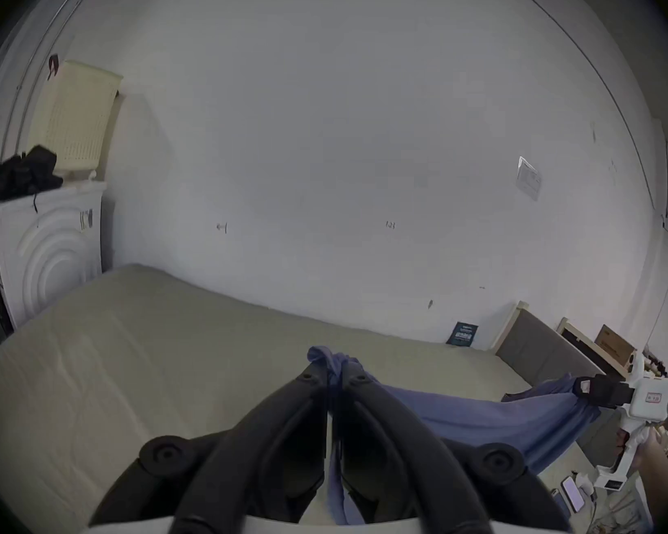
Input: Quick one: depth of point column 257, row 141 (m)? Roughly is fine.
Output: 0.74 m.
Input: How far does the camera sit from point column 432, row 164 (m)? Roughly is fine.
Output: 0.82 m.
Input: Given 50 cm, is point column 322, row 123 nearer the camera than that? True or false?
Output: False.
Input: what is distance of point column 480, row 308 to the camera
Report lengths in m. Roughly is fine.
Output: 1.07 m.
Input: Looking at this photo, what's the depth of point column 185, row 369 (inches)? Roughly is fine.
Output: 18 in.
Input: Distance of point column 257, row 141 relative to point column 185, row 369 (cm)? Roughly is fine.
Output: 78 cm.
